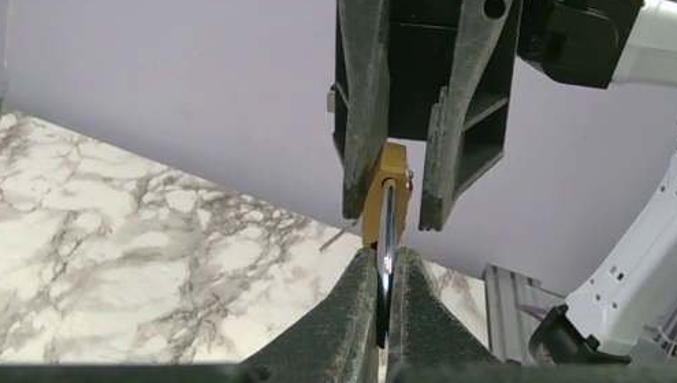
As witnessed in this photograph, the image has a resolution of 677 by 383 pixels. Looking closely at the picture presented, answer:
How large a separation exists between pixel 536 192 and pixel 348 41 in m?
0.69

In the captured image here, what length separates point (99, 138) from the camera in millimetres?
913

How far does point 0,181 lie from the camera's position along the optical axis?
73.3 cm

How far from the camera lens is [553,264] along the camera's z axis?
0.88 metres

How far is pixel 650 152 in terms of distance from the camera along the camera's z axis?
772 mm

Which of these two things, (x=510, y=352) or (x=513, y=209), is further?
(x=513, y=209)

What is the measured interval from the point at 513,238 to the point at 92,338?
1.875 feet

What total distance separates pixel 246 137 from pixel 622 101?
52.6 cm

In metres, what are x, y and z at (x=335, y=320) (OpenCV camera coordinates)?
(0.000, 0.021, 0.097)

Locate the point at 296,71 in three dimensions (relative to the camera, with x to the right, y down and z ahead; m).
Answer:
(-0.055, -0.163, 0.821)

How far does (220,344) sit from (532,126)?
1.599ft

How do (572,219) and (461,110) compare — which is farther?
(572,219)

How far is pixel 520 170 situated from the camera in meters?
0.82

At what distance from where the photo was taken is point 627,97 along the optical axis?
0.75m

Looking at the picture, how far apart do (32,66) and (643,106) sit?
0.85 meters

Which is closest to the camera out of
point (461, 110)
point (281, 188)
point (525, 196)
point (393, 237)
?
point (393, 237)

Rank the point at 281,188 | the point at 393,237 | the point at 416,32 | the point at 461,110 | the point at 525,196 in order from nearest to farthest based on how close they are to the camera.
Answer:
the point at 393,237 → the point at 461,110 → the point at 416,32 → the point at 525,196 → the point at 281,188

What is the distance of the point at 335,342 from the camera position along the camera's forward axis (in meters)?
0.09

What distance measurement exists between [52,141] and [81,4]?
0.19 metres

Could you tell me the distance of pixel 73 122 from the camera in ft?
2.99

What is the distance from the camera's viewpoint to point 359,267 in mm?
128

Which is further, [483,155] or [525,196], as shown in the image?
[525,196]

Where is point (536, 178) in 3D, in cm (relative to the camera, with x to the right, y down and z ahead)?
(28.5, -1.9, 82.2)
